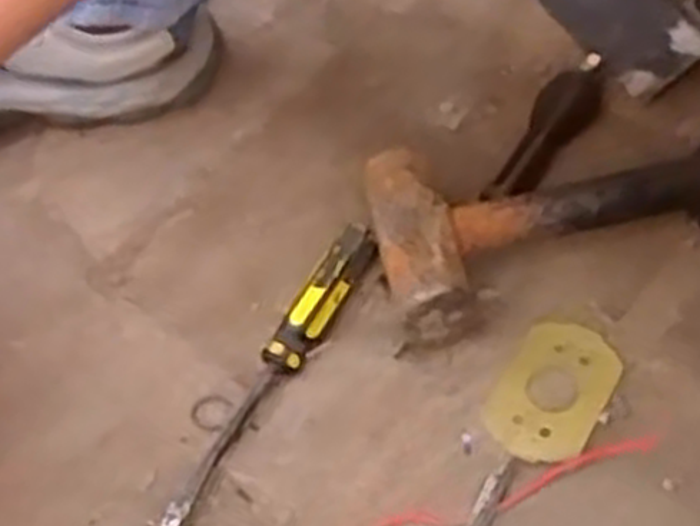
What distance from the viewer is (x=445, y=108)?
25.27 inches

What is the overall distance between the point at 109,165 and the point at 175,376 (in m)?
0.140

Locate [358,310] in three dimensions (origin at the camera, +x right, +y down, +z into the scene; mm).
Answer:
(5, 23, 566)

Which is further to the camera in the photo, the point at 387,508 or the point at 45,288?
the point at 45,288

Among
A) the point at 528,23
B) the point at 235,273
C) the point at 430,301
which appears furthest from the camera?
the point at 528,23

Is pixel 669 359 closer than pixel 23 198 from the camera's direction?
Yes

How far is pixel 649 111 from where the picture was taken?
62.1 centimetres

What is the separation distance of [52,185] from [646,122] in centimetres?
33.0

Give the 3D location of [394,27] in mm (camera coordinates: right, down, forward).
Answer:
(27, -144, 683)

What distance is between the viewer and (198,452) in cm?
54.0

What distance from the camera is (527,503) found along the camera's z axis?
1.641 feet

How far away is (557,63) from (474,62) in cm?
4.9

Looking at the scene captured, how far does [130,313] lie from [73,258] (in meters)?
0.049

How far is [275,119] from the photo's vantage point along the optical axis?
2.107ft

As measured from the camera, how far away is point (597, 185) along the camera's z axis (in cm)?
54.9

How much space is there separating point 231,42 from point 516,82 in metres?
0.173

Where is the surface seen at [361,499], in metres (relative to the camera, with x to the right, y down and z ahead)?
(0.006, 0.104, 0.519)

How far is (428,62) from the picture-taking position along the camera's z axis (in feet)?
2.187

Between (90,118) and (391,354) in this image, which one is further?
(90,118)

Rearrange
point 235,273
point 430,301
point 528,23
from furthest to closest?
point 528,23, point 235,273, point 430,301

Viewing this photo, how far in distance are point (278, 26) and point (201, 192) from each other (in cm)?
12.8

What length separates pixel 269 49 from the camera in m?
0.676

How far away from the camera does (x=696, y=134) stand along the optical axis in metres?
0.611
